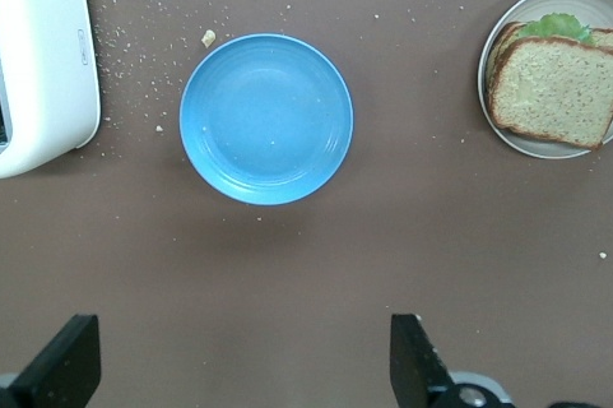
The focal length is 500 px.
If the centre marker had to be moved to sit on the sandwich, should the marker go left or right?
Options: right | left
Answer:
right
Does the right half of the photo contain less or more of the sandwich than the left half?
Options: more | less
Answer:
more
